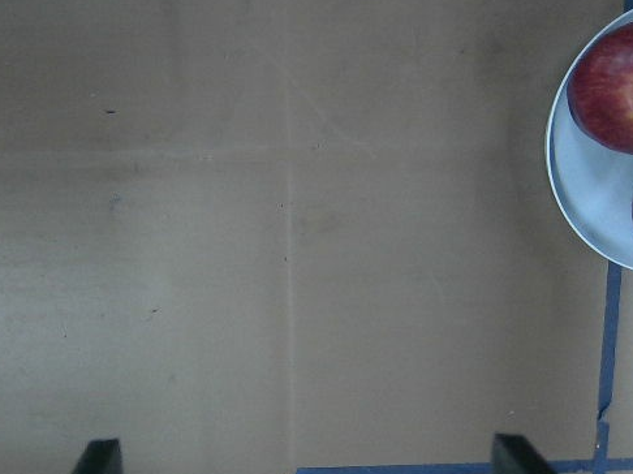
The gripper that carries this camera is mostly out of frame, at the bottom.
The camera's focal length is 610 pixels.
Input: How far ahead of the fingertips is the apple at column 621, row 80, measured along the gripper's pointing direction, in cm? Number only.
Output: 19.3
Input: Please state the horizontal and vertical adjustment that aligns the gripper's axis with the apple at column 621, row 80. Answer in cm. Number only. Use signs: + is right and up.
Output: 19.0, 12.6
